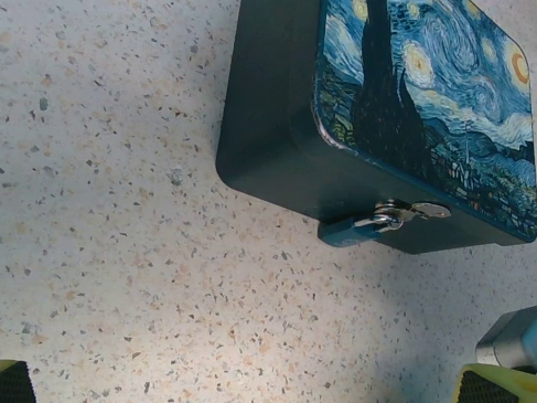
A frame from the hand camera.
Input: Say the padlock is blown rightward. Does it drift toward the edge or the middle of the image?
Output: the edge
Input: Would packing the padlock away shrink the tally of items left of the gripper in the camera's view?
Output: no
